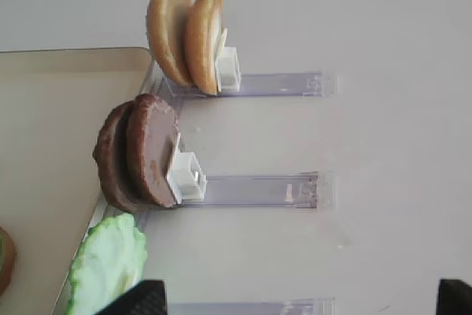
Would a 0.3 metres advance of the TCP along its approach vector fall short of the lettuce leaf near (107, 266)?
no

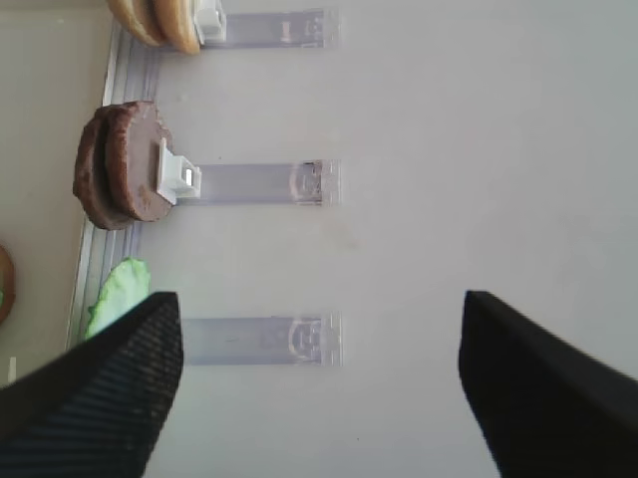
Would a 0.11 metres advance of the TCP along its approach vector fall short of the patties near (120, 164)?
yes

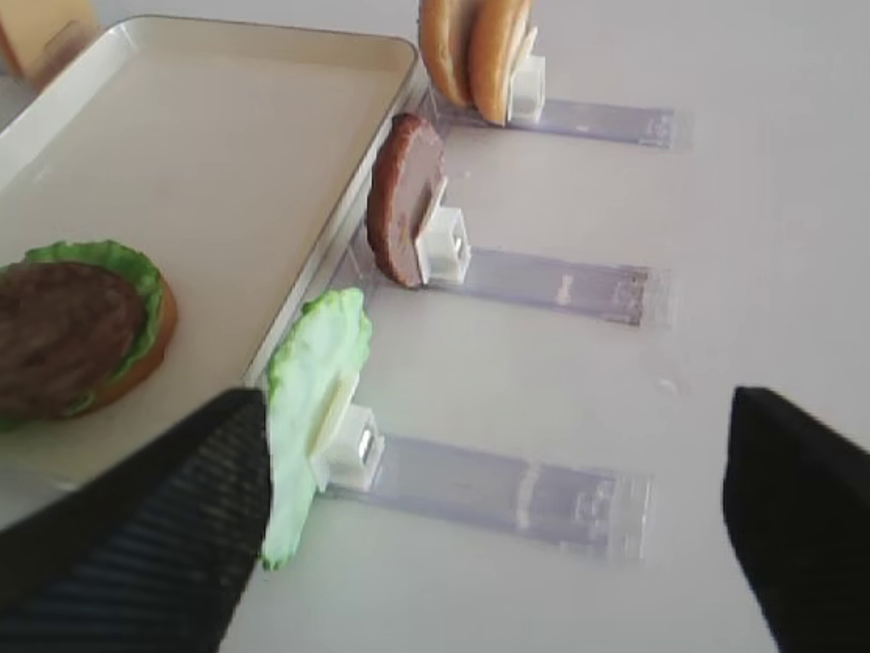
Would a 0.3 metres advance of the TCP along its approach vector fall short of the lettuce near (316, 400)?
no

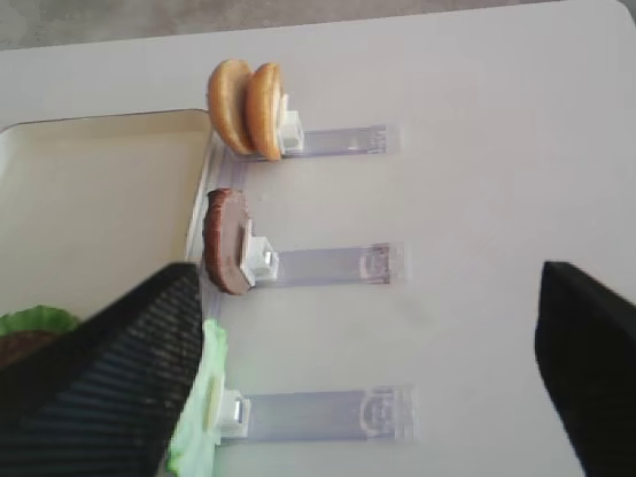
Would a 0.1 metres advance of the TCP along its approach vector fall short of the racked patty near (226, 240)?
yes

